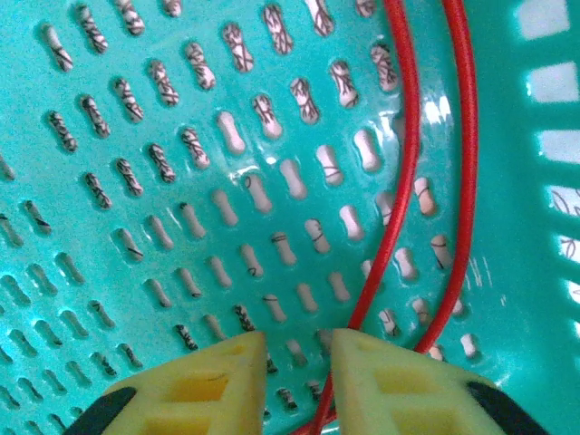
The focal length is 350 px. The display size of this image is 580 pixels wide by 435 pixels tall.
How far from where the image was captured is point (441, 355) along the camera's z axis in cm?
9.7

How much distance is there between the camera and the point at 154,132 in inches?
3.12

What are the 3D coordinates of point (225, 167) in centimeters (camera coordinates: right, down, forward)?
(-1.6, -1.2, 8.1)

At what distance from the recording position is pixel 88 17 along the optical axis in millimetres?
72

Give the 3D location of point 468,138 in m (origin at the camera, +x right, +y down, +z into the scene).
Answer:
(0.037, -0.017, 0.074)

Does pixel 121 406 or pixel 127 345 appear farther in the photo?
pixel 127 345

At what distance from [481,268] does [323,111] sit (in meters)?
0.054

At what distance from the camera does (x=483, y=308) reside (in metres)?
0.089

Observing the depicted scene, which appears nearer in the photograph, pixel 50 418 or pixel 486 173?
pixel 486 173

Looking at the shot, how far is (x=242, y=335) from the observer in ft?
0.284

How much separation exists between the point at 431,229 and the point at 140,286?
7.6 centimetres

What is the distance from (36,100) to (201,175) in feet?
0.131

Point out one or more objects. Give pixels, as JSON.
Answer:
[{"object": "red cable", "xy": [414, 136]}]

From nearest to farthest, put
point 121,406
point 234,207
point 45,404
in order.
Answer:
point 121,406 → point 234,207 → point 45,404

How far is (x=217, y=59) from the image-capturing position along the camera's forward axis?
74 millimetres

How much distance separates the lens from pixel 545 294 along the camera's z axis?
82 mm

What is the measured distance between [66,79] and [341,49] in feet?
0.196

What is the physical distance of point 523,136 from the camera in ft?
0.223
